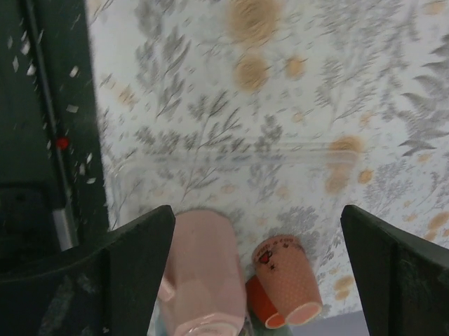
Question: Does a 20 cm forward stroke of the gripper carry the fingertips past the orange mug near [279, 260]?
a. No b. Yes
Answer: b.

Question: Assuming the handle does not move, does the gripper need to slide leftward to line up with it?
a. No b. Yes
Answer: b.

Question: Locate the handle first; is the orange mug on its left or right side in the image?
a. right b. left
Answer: a.

